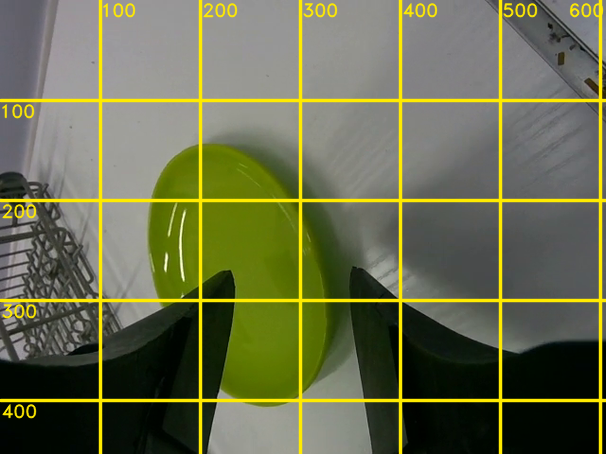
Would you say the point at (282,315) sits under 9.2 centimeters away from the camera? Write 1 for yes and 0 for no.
0
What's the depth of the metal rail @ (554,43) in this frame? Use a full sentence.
From the viewpoint of this photo, the metal rail @ (554,43) is 11.3 centimeters away.
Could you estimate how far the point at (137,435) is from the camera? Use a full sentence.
Along the camera's viewing axis, the point at (137,435) is 6.9 centimeters out.
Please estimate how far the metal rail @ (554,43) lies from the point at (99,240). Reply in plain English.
Straight-line distance, the metal rail @ (554,43) to the point at (99,240): 37.0 centimeters.
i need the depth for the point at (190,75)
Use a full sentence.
The point at (190,75) has a depth from the camera of 22.2 centimeters.
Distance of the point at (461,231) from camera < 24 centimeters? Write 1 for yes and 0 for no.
1
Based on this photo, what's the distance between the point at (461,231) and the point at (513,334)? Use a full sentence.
The straight-line distance between the point at (461,231) and the point at (513,334) is 4.2 centimeters.
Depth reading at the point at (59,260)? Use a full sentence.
The camera's distance to the point at (59,260) comes out to 42.6 centimeters.
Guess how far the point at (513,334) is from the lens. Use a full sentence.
The point at (513,334) sits 13.5 centimeters from the camera.
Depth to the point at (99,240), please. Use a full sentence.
The depth of the point at (99,240) is 35.5 centimeters.
